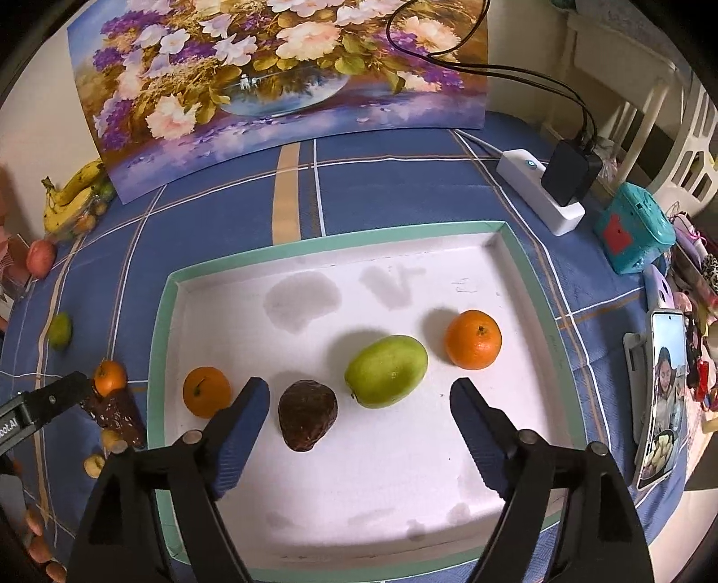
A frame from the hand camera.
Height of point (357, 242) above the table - 1.7cm
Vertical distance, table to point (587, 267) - 0.0cm
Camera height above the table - 17.9cm
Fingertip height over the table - 4.7cm
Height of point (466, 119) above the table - 1.9cm
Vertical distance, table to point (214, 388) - 2.2cm
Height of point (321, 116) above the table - 3.0cm
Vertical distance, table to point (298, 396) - 2.7cm
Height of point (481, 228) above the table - 2.1cm
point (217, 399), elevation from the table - 2.0cm
